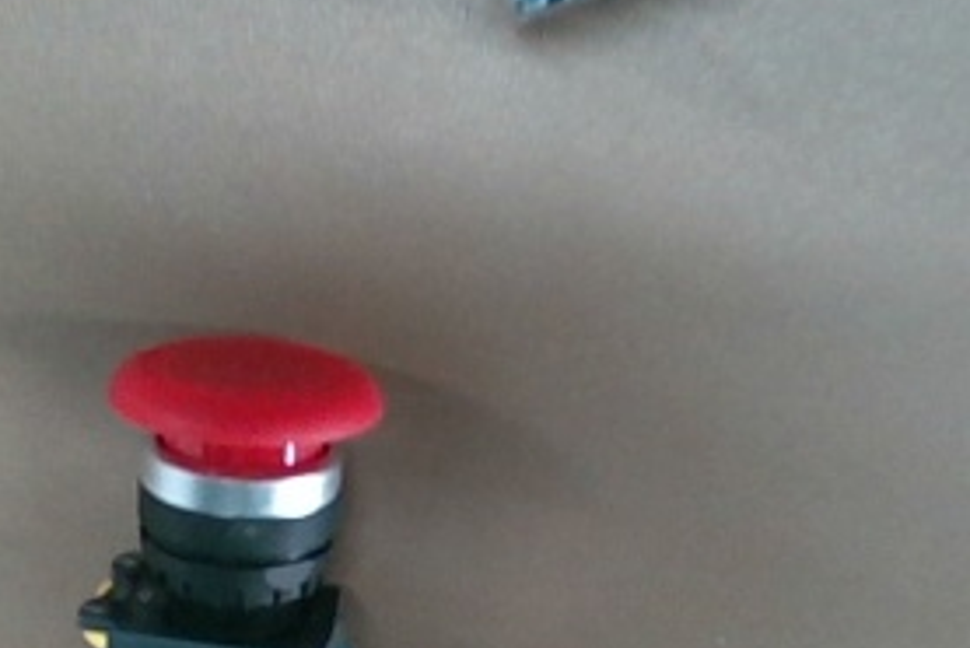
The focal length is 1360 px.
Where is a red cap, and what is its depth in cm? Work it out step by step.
Location: (229, 404)
Opposite edges: (113, 408), (379, 408)
Apparent size = 379 - 113 = 266 px
Actual size ≈ 3.7 cm
Depth = focal length · actual size / apparent size = 1360 · 3.7 / 266 = 18.9 cm
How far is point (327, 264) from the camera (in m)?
0.206
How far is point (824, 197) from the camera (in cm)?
19.5
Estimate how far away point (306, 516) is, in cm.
19.0
